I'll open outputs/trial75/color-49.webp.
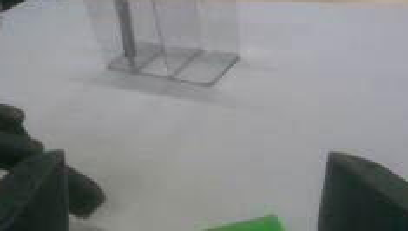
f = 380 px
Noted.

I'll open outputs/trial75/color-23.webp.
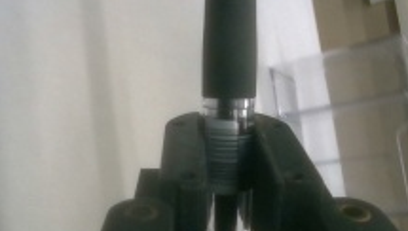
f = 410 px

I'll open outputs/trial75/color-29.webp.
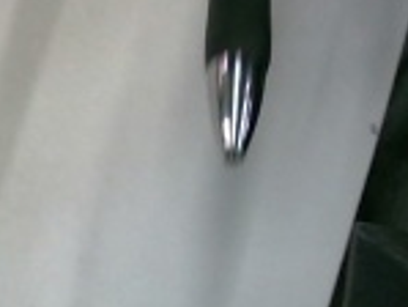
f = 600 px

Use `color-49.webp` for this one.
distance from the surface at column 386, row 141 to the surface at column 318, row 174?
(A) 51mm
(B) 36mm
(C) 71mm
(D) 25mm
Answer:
A
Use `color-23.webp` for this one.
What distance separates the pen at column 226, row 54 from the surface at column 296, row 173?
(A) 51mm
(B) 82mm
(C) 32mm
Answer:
C
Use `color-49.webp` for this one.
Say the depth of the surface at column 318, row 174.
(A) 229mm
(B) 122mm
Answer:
A
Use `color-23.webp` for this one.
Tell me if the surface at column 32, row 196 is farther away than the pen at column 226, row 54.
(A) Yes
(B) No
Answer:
A
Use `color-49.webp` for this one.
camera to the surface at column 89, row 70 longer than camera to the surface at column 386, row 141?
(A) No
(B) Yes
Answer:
B
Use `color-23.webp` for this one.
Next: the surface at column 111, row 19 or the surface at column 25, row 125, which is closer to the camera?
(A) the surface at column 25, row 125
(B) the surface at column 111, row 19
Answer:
A
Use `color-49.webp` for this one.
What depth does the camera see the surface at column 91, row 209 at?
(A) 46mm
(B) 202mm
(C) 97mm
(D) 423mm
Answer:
B
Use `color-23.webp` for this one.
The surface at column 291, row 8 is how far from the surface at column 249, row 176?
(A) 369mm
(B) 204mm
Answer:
A
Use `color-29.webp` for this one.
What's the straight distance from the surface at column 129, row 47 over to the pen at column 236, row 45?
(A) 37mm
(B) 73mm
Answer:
B
